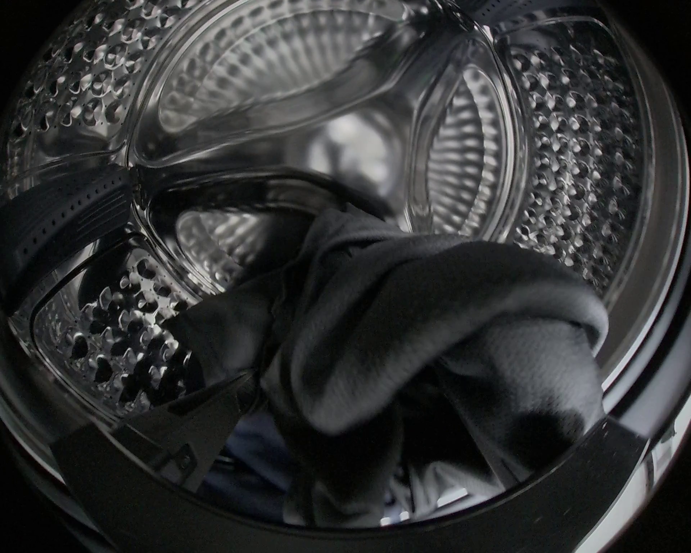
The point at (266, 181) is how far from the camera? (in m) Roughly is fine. Approximately 0.15 m.
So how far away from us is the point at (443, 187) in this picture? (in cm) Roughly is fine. Maybe 21 cm.
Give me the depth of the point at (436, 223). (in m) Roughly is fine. I'd say 0.23 m.
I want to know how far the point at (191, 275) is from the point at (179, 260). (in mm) About 25 mm, straight-line.
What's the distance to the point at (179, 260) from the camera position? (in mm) It's roughly 192 mm from the lens.
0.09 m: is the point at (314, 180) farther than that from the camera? Yes
